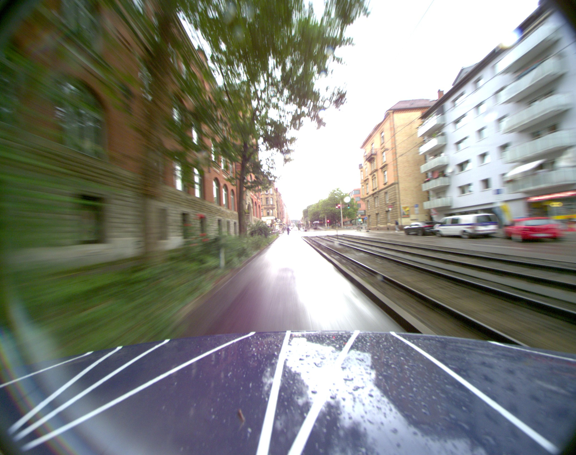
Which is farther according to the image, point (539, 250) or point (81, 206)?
point (539, 250)

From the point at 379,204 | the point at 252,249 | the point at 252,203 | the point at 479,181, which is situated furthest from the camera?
the point at 379,204

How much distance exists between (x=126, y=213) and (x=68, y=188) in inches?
96.4

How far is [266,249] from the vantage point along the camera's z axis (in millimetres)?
15685

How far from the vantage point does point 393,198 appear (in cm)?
3373

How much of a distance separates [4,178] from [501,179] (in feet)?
96.3

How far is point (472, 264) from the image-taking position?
30.5ft

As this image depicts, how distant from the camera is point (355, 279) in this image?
8.34 m

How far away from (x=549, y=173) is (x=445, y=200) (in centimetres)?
1122

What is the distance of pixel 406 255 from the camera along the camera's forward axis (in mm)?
14172

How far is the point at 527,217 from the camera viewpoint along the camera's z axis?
17.9 m

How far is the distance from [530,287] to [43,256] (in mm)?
10602

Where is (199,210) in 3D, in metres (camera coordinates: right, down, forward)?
(-7.24, -1.55, 16.37)

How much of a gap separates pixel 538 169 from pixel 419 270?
57.6 ft

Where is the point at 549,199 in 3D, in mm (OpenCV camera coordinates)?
(20670, -2389, 16087)

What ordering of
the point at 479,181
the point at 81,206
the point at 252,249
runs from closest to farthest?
the point at 81,206 → the point at 252,249 → the point at 479,181

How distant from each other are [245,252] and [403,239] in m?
25.8

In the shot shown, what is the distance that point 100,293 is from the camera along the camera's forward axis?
3939 millimetres

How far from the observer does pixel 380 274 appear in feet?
30.6

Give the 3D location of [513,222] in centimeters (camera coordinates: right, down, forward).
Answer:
(2112, -71, 1903)

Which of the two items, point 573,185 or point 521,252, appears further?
point 573,185

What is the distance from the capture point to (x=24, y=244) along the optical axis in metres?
1.45

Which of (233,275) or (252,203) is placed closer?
(233,275)
